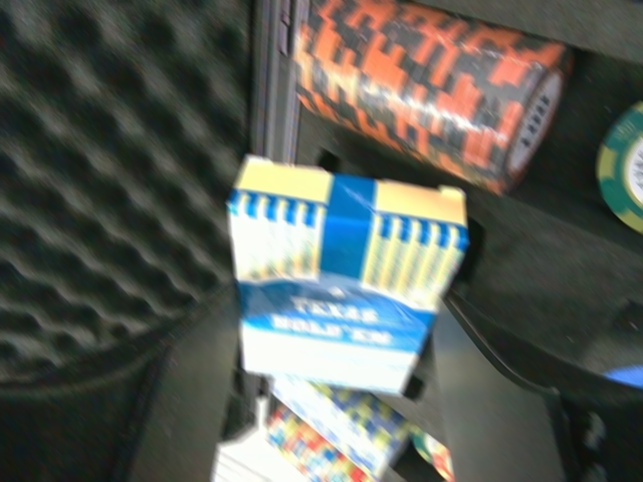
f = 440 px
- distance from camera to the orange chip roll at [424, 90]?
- 105 mm
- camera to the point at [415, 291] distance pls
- 130 mm
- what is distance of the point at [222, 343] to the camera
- 122 mm
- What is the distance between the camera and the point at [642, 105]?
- 99 mm
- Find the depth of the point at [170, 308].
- 233 mm
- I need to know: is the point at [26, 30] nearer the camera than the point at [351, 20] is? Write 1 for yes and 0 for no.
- 0
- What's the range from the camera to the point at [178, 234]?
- 206 mm
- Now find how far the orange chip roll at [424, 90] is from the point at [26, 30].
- 131 mm
